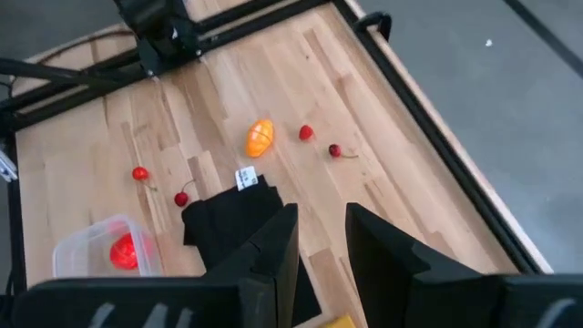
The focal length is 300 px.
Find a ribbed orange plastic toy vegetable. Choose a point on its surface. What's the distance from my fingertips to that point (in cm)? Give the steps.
Where the fingertips would meet: pixel (325, 215), depth ~ 10.9 cm
Ribbed orange plastic toy vegetable: pixel (260, 135), depth ~ 52.0 cm
Forward = object depth - fingertip depth = 52.0 - 10.9 = 41.1 cm
Right of the fingertips ~ -7.5 cm
Down from the fingertips ~ -7.1 cm
Straight-line distance = sqrt(forward**2 + right**2 + down**2) = sqrt(41.1**2 + (-7.5)**2 + (-7.1)**2) = 42.4 cm
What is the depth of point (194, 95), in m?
0.60
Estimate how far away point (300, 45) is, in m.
0.62
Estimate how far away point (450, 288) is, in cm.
4.5
